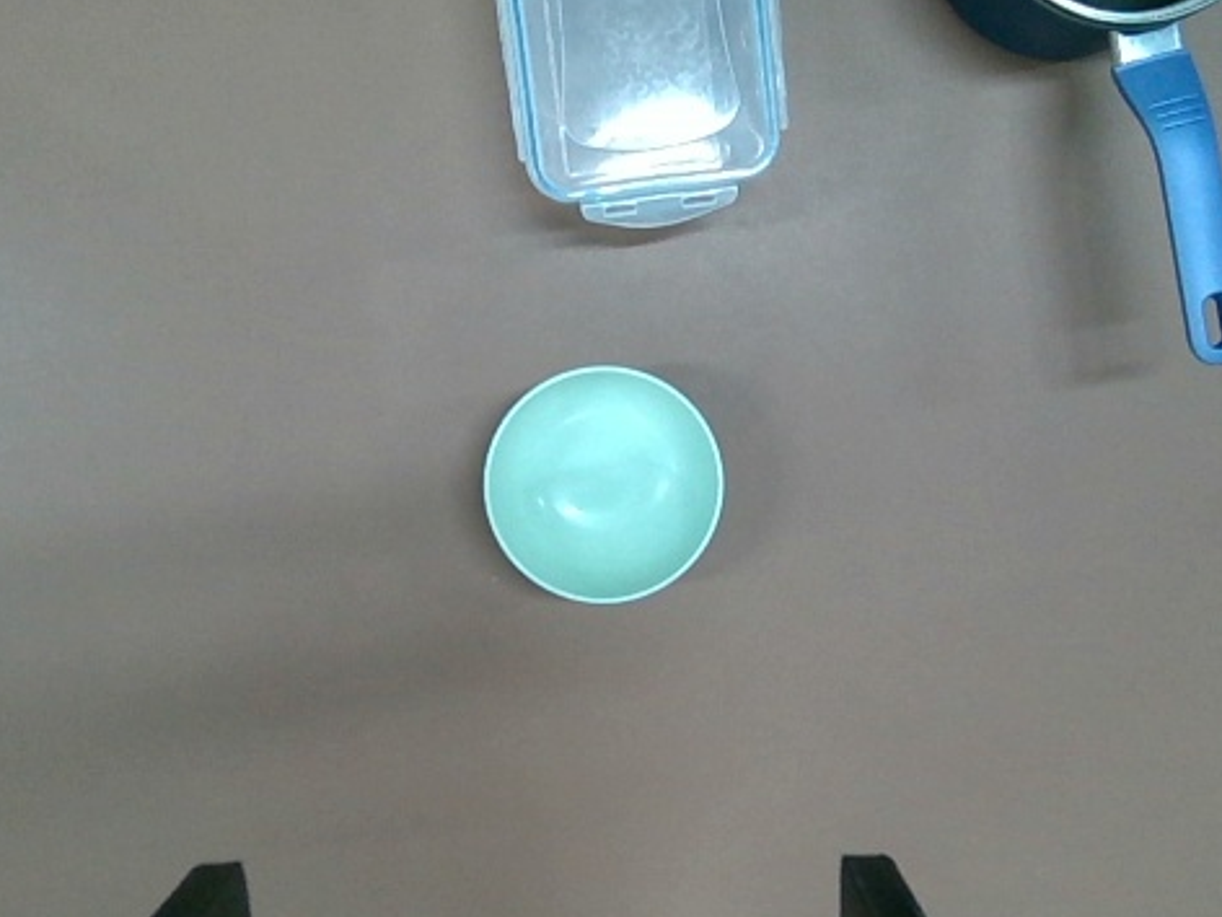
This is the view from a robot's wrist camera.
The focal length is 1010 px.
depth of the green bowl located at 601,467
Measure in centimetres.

Depth: 60.8 centimetres.

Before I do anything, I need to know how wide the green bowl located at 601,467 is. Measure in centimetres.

Approximately 14.1 centimetres.

